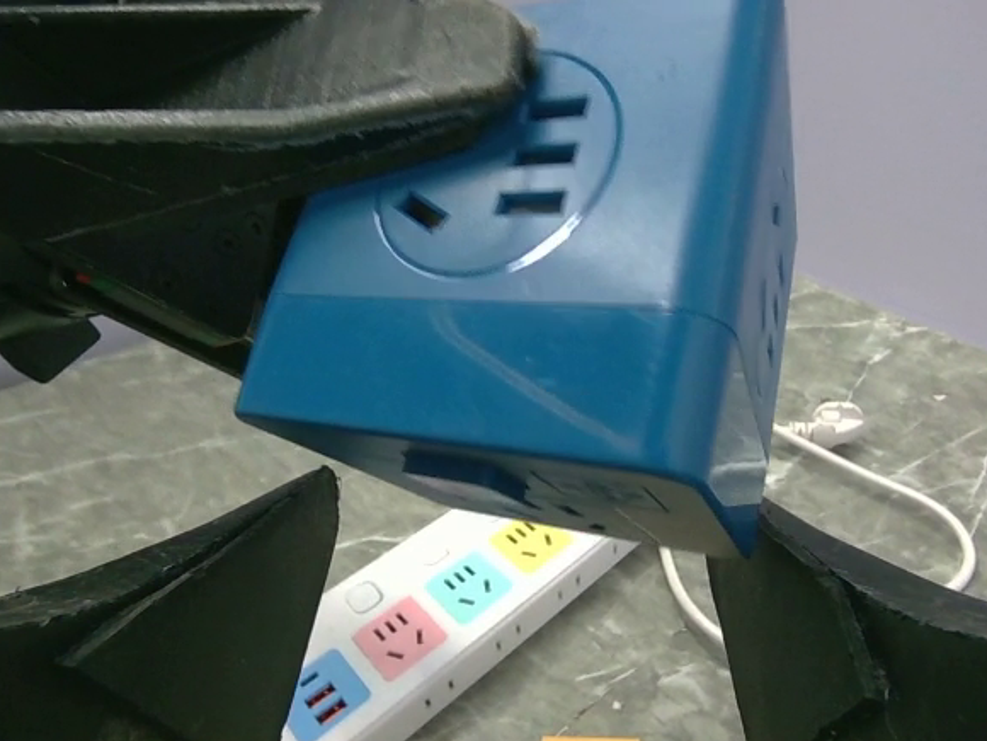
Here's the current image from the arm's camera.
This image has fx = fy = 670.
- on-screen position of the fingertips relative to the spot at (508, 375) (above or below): below
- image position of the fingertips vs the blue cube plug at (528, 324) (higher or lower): lower
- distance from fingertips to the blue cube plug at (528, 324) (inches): 3.3
